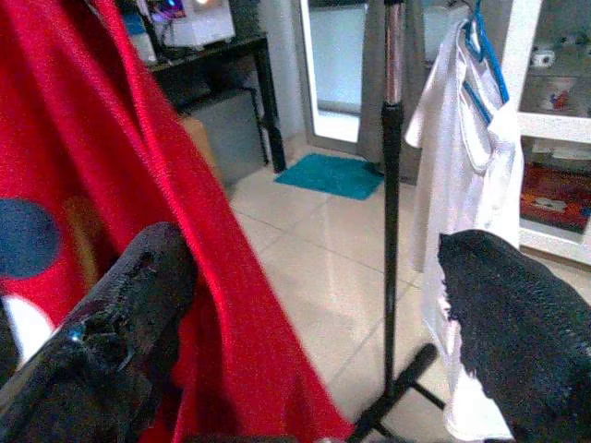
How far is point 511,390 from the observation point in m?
0.07

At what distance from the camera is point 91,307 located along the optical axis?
0.06 meters

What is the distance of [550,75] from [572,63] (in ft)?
0.17

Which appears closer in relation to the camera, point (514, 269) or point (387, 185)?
point (514, 269)

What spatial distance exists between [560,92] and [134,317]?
129.2 cm

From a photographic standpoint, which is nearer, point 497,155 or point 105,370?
point 105,370

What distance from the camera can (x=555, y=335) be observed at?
0.198 ft

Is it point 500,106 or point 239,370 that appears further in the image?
point 500,106

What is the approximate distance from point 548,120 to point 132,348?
3.844 ft

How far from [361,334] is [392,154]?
62.0 cm

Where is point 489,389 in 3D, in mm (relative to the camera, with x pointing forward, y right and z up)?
(76, 40, -35)

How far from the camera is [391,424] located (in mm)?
852

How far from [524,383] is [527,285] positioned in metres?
0.02

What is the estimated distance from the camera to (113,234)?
96 millimetres

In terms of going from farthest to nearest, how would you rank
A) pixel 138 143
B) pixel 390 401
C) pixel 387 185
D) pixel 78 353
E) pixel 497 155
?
pixel 390 401
pixel 387 185
pixel 497 155
pixel 138 143
pixel 78 353

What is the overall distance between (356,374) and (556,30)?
1.02 meters

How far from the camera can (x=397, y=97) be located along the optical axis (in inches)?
21.27

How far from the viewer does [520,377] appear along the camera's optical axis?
2.59 inches

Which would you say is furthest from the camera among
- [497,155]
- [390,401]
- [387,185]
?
[390,401]

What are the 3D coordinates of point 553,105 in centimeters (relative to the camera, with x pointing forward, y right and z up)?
(106.2, 73.6, 32.5)

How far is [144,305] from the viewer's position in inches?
2.73

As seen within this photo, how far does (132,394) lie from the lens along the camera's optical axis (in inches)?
2.57

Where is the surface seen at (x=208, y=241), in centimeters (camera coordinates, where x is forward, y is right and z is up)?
(8.9, -2.1, -0.5)
